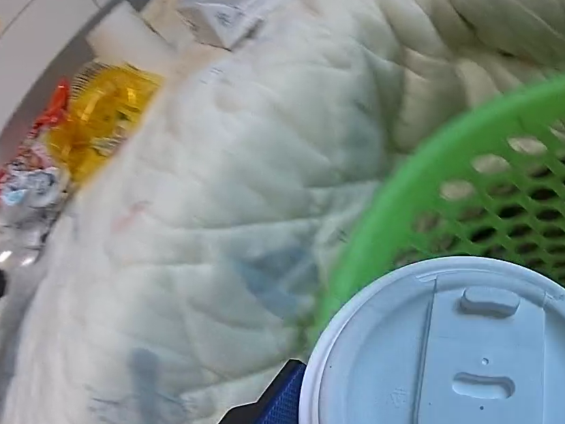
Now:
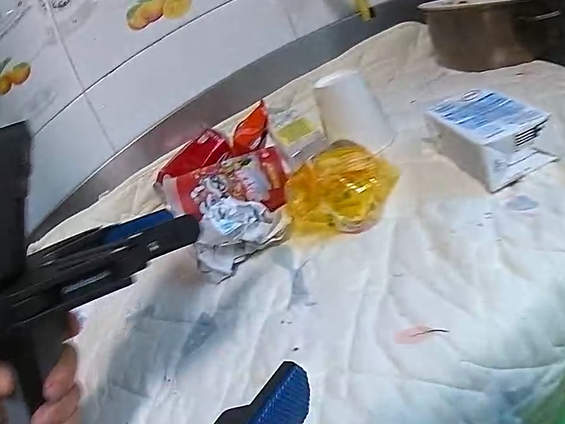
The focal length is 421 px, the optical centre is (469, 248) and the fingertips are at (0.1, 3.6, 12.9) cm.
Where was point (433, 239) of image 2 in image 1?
[167, 119]
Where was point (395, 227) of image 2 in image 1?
[147, 127]
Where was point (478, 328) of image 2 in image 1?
[177, 185]
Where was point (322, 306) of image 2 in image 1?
[82, 235]
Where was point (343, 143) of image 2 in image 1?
[96, 70]
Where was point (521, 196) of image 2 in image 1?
[258, 40]
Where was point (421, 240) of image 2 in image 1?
[159, 126]
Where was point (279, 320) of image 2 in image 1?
[60, 269]
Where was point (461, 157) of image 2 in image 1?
[208, 33]
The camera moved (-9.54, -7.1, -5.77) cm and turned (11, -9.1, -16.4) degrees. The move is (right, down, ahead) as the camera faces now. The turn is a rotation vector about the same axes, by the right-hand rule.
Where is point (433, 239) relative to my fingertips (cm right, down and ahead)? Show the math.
In image 1: (167, 119)
Lens distortion: too large to triangulate
Estimated depth ≈ 28.7 cm
Right of the camera = (x - centre x) · depth / focal length = (433 - 469) · 28.7 / 421 = -2.5 cm
Down from the camera = (y - centre y) · depth / focal length = (239 - 248) · 28.7 / 421 = -0.6 cm
From the fingertips = (right, down, depth) - fingertips = (-2.5, -0.6, 28.7) - (0.1, 3.6, 12.9) = (-2.6, -4.2, 15.8) cm
Between the fingers? no
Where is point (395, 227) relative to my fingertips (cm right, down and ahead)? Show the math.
In image 1: (147, 127)
Lens distortion: too large to triangulate
Estimated depth ≈ 30.9 cm
Right of the camera = (x - centre x) · depth / focal length = (395 - 469) · 30.9 / 421 = -5.4 cm
Down from the camera = (y - centre y) · depth / focal length = (227 - 248) · 30.9 / 421 = -1.5 cm
From the fingertips = (right, down, depth) - fingertips = (-5.4, -1.5, 30.9) - (0.1, 3.6, 12.9) = (-5.5, -5.1, 18.0) cm
Between the fingers? no
